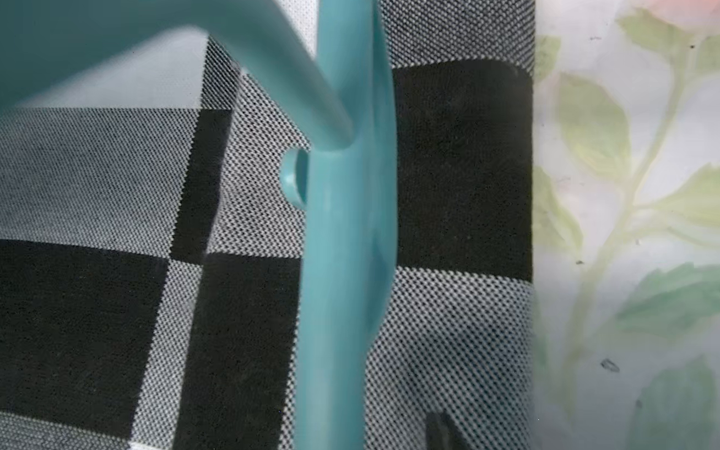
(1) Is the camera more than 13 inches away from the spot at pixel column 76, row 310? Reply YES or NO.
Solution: NO
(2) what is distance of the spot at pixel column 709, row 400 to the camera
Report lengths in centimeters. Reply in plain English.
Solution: The spot at pixel column 709, row 400 is at a depth of 12.4 centimeters.
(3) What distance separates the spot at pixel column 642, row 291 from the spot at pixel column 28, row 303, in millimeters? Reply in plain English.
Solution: The spot at pixel column 28, row 303 lies at a distance from the spot at pixel column 642, row 291 of about 277 millimeters.
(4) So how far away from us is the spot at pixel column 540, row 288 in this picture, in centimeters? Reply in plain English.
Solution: The spot at pixel column 540, row 288 is at a depth of 14.5 centimeters.
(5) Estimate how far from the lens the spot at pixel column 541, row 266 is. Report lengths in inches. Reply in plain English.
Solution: Measured from the camera, the spot at pixel column 541, row 266 is 5.8 inches away.
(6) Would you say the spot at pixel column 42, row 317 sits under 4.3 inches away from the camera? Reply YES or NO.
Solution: NO
